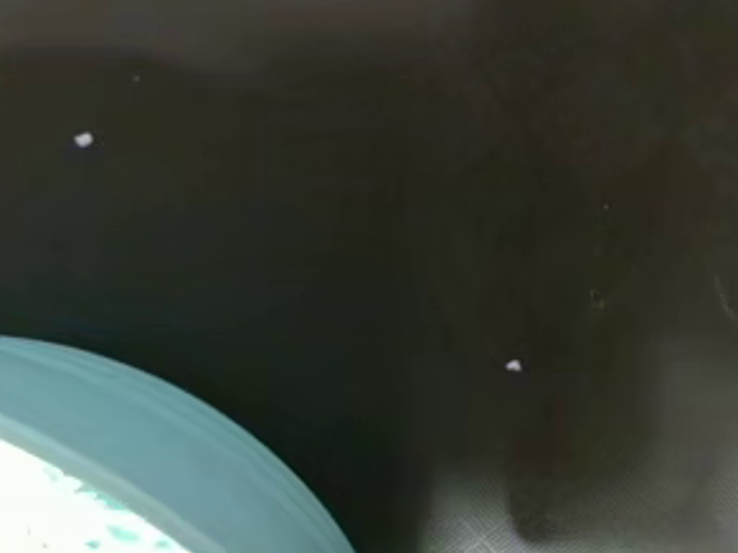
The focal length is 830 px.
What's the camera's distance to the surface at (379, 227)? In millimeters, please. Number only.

102

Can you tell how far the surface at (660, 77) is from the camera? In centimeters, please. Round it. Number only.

10

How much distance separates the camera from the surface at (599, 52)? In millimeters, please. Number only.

96

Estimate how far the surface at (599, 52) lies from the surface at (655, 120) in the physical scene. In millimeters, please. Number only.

10

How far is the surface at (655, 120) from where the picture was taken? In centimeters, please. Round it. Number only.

10

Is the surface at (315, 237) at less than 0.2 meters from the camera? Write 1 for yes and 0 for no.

1

